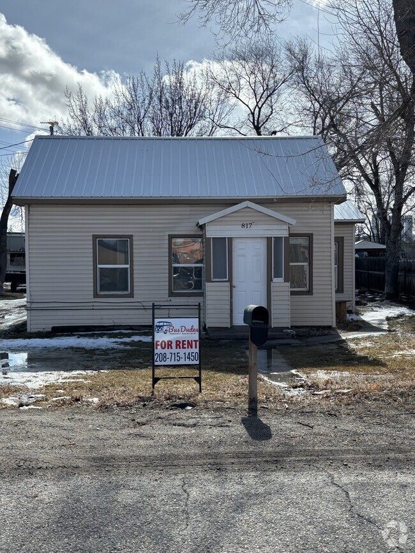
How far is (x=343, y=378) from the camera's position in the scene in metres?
8.30

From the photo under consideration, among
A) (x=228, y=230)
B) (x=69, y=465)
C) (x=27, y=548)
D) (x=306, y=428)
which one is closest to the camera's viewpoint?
(x=27, y=548)

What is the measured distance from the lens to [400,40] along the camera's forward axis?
8.72 meters

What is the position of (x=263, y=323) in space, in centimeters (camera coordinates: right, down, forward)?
(68, 57, 644)

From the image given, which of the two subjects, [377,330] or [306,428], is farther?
[377,330]

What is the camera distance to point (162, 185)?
1462 centimetres

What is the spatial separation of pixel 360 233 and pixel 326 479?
5154 centimetres

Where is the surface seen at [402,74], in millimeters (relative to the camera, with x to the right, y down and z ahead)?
(3299, -3412, 8883)

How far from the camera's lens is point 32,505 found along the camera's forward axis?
3.90 meters

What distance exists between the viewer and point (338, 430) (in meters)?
5.52

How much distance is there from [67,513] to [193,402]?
2932mm

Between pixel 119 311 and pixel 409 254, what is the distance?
29.0 m

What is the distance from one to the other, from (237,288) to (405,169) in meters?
4.97

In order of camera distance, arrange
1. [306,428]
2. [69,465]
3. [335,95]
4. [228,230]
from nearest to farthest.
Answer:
1. [69,465]
2. [306,428]
3. [335,95]
4. [228,230]

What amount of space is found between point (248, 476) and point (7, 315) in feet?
53.5

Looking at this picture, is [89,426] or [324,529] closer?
[324,529]

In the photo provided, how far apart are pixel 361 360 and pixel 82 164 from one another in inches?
383

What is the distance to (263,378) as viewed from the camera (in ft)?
28.0

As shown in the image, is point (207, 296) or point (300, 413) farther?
point (207, 296)

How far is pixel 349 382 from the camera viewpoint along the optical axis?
7.86 meters

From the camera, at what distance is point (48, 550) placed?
3336mm

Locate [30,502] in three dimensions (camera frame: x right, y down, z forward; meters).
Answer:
(-1.32, 1.70, 3.94)

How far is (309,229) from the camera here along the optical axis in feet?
48.3
